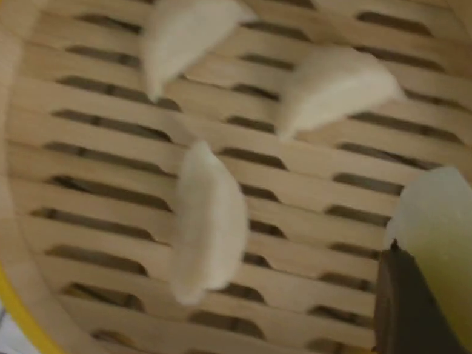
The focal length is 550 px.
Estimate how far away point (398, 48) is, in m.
0.244
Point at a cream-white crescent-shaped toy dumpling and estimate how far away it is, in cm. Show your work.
Position in the image: (197, 14)
Endpoints: (157, 1), (202, 56)
Apparent size = sqrt((202 - 157)**2 + (56 - 1)**2) = 71 px
Actual size ~ 3.0 cm
Depth = focal length * actual size / apparent size = 550 * 3.0 / 71 = 23.2 cm
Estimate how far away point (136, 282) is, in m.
0.225
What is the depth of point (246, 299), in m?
0.228
